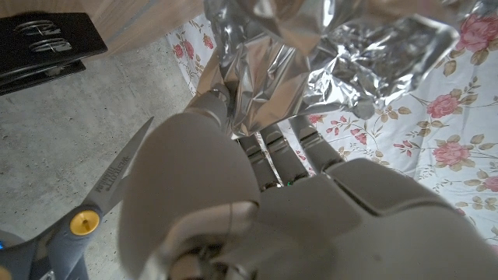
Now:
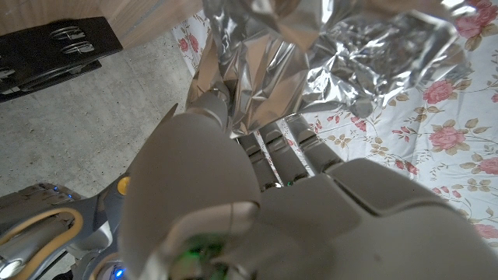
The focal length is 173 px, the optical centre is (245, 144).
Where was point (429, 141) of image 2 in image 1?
[432, 156]
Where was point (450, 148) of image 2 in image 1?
[454, 164]
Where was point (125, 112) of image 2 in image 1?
[113, 118]
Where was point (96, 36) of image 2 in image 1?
[75, 33]
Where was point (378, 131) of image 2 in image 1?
[379, 144]
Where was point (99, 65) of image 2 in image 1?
[83, 68]
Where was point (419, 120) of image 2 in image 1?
[422, 134]
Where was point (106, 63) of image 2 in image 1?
[94, 67]
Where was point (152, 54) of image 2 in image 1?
[145, 59]
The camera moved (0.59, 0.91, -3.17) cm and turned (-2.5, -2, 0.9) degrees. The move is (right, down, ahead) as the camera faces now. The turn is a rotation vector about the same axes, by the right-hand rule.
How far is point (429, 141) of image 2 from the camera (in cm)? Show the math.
Same point in image 1: (432, 156)
Lens distortion: small
Corrected for the turn = (432, 156) rotated by (2.5, 2, -0.9) degrees = (445, 146)
Parallax in x = 445 - 429 = 16 px
Pixels from centre = 445 - 245 = 200 px
Depth = (focal length × move right - pixels from centre × move ahead) / parallax = (173 × 0.59 - 200 × (-3.17)) / 16 = (102.07 - (-634)) / 16 = 736.07 / 16 = 46.0 cm
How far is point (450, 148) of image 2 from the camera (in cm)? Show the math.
Same point in image 1: (454, 164)
Lens distortion: small
Corrected for the turn = (454, 164) rotated by (2.5, 2, -0.9) degrees = (469, 154)
Parallax in x = 469 - 450 = 19 px
Pixels from centre = 469 - 245 = 224 px
Depth = (focal length × move right - pixels from centre × move ahead) / parallax = (173 × 0.59 - 224 × (-3.17)) / 19 = (102.07 - (-710.08)) / 19 = 812.15 / 19 = 42.7 cm
